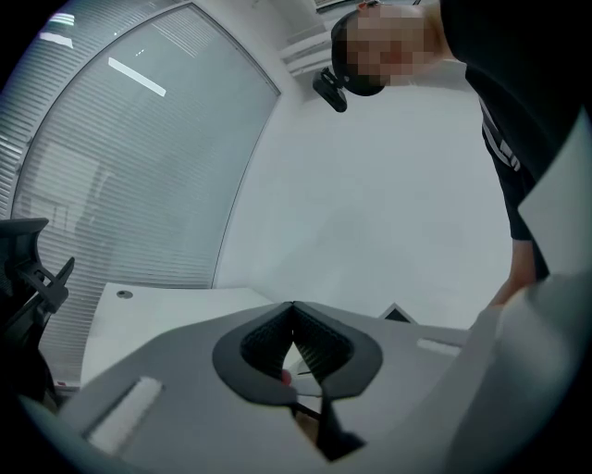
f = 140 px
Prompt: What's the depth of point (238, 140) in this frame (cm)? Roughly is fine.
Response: 74 cm.

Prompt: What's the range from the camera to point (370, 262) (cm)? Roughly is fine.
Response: 64 cm.

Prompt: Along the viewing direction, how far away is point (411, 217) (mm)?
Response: 572 mm.

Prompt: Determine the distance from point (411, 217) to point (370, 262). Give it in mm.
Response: 309 mm.

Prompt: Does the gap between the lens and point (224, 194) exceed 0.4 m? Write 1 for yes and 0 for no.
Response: 1

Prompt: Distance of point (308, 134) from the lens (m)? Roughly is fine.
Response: 0.99 m.

